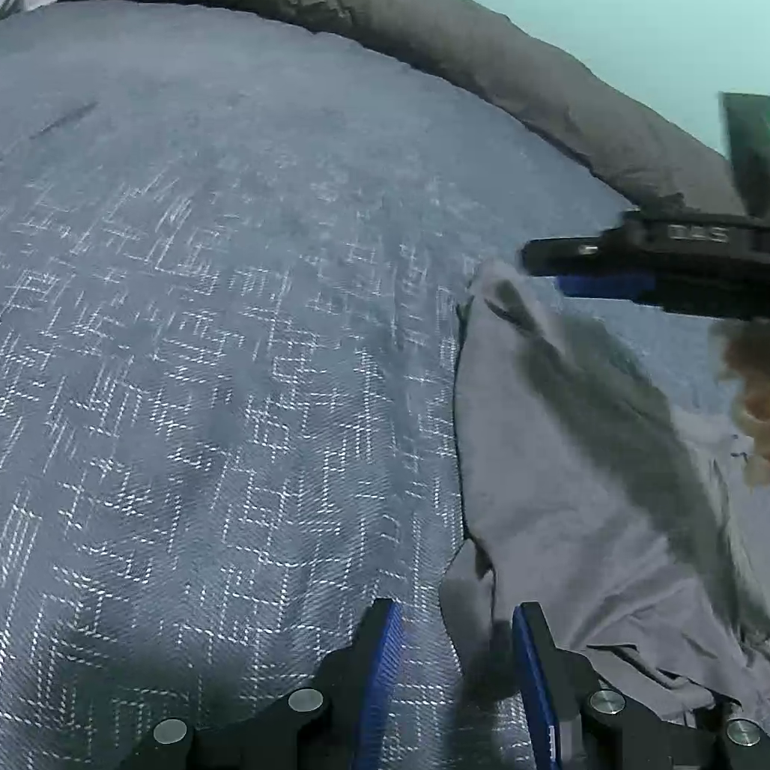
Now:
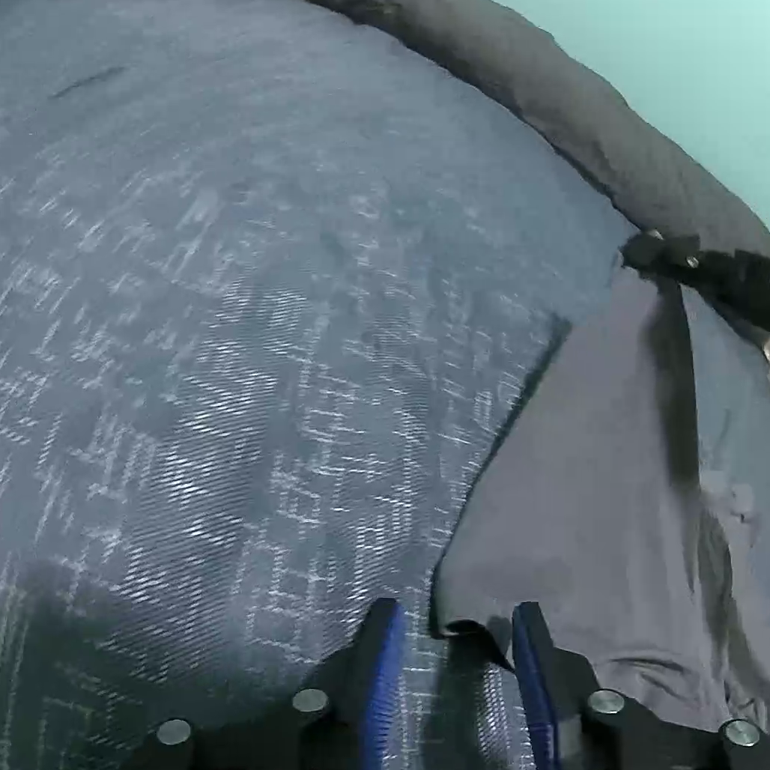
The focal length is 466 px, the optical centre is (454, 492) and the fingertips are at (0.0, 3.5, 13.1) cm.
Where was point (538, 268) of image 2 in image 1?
[502, 231]
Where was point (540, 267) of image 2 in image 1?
[505, 230]
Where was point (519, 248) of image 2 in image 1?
[482, 214]
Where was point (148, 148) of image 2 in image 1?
[125, 167]
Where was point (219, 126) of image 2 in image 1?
[186, 140]
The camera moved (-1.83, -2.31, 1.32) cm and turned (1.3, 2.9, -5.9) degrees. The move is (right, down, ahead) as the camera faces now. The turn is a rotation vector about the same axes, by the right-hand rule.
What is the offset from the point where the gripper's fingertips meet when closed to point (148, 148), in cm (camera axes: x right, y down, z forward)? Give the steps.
Match in image 1: (125, 167)
Lens distortion: too large to triangulate
Estimated depth: about 12.0 cm
Right of the camera: about -12.7 cm
Down from the camera: about -14.2 cm
Offset = (right, down, depth) - fingertips = (-12.7, -14.2, 12.0) - (0.0, 3.5, 13.1) = (-12.7, -17.7, -1.1) cm
Would the fingertips close on that exact spot? no
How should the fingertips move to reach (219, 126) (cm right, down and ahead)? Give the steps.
Match in image 1: (186, 140)
Lens distortion: too large to triangulate
Estimated depth: about 15.3 cm
Right of the camera: about -11.6 cm
Down from the camera: about -18.1 cm
Offset = (right, down, depth) - fingertips = (-11.6, -18.1, 15.3) - (0.0, 3.5, 13.1) = (-11.6, -21.6, 2.2) cm
Would the fingertips close on that exact spot? no
